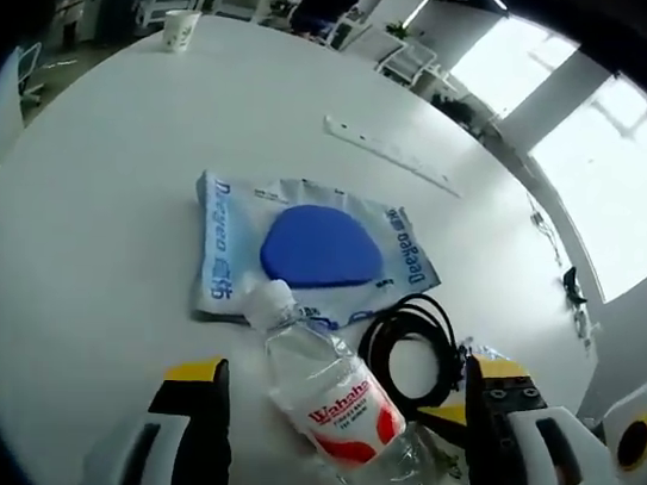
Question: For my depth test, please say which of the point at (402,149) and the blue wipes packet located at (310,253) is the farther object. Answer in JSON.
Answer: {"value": "point at (402,149)"}

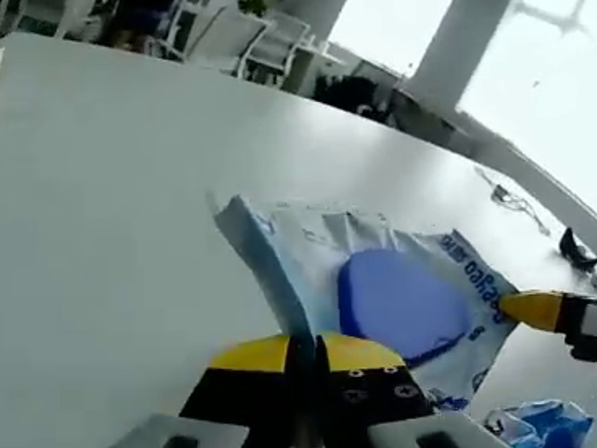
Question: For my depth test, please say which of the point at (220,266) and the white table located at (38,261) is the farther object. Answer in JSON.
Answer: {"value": "point at (220,266)"}

